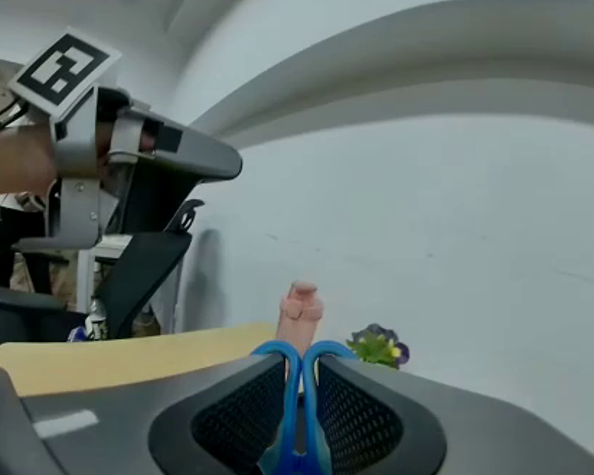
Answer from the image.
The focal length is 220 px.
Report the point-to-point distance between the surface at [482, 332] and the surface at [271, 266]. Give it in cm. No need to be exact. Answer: roughly 56 cm
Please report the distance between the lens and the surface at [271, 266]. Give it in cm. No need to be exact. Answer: roughly 67 cm
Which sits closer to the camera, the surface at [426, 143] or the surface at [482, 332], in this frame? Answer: the surface at [482, 332]
